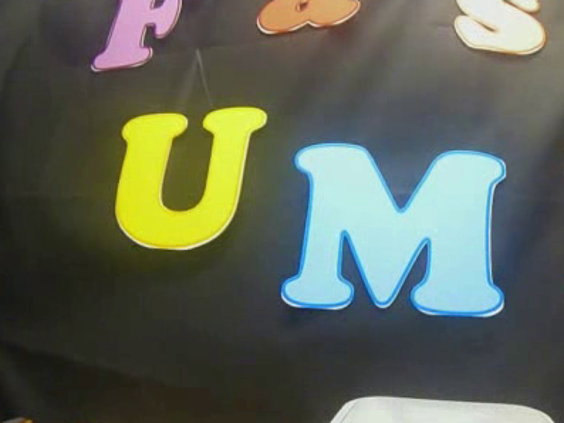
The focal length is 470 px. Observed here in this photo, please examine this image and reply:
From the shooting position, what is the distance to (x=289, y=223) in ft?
2.470

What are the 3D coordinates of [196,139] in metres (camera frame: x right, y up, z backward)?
(-0.163, 0.152, -0.834)

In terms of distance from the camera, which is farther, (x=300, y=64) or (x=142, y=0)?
(x=142, y=0)

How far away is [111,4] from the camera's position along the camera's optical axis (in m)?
0.983

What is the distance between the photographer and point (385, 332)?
0.677m

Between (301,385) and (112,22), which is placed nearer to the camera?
(301,385)

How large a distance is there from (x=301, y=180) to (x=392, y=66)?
292mm

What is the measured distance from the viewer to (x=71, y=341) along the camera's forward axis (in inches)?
32.08

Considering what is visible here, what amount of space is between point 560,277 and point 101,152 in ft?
2.932

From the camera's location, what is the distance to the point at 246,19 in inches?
34.64

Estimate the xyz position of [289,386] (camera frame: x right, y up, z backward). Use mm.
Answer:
(1, -321, -697)

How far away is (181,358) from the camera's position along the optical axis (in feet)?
2.470

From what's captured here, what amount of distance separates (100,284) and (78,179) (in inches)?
9.65

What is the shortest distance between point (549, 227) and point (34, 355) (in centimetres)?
104.7

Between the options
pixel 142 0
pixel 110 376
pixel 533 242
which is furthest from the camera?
pixel 142 0

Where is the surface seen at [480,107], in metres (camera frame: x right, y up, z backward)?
(0.332, 0.217, -0.721)

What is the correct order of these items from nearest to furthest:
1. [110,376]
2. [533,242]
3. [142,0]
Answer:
[533,242] → [110,376] → [142,0]

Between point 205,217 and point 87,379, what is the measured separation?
43.8 centimetres

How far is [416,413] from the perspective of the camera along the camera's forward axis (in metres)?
0.370

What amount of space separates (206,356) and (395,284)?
0.352 meters

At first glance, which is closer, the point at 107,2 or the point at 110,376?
the point at 110,376

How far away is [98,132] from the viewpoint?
889mm

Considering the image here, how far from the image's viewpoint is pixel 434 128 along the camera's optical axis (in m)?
0.732
